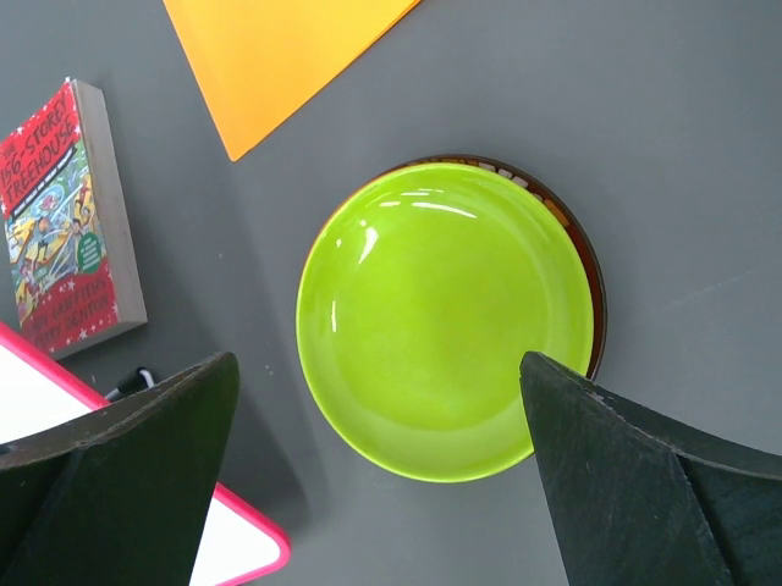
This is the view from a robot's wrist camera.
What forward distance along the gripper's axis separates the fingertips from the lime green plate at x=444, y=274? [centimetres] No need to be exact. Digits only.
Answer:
8
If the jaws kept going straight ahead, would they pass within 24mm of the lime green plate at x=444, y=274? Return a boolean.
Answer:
False
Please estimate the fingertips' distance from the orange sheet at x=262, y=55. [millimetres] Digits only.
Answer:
253
